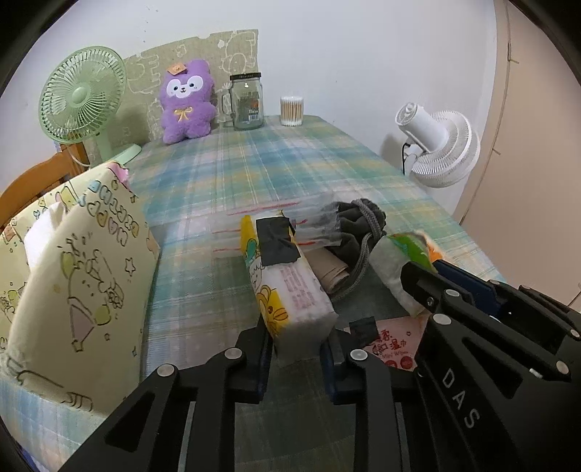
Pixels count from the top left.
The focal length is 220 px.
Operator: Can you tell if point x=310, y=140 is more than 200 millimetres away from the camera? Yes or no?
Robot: yes
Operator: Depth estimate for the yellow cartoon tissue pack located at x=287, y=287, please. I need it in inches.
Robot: 3.4 inches
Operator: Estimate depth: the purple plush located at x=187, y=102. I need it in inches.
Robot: 14.9 inches
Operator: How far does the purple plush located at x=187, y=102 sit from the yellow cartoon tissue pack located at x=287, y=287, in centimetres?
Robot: 51.9 centimetres
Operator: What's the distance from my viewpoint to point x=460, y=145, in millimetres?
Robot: 444 millimetres
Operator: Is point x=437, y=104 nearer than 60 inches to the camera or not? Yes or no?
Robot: yes
